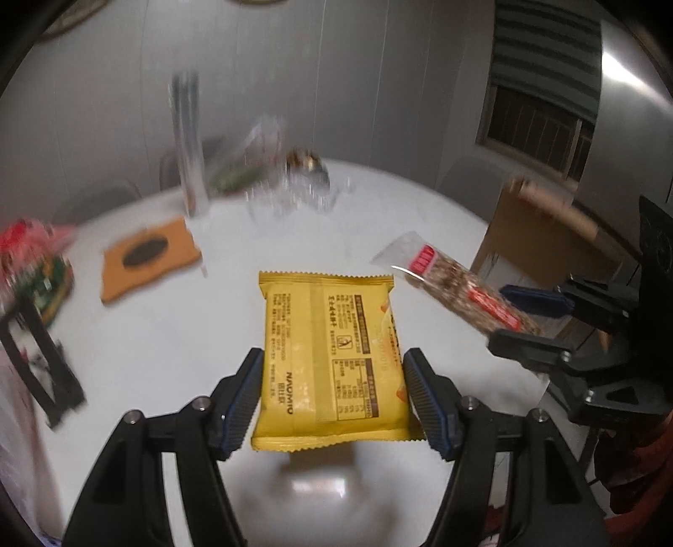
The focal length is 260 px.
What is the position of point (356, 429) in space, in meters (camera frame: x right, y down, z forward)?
(0.009, 0.063, 0.099)

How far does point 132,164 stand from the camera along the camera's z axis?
688 millimetres

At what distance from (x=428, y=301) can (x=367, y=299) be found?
0.225m

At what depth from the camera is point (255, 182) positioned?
0.508 m

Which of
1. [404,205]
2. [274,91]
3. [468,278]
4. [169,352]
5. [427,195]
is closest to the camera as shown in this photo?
[468,278]

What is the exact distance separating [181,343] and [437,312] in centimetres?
31.5

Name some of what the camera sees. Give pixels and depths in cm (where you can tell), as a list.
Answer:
- yellow pack (328, 358): 11.3 cm
- black stand (38, 358)
- round white worktop (177, 337): 25.2 cm
- orange mat (147, 257): 33.9 cm

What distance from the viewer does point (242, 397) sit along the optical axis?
0.286 ft

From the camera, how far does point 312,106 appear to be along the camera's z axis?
1.006m

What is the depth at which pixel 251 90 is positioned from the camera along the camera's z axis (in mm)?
806

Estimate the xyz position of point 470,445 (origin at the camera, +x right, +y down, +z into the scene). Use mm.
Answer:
(42, 50, 61)

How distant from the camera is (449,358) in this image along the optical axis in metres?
0.265

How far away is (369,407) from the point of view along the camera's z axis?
0.339 ft

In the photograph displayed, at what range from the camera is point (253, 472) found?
16.2 cm

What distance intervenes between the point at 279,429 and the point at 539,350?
140 mm

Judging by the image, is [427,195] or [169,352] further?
[427,195]

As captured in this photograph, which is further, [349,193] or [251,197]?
[349,193]

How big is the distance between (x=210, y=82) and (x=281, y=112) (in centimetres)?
36.4
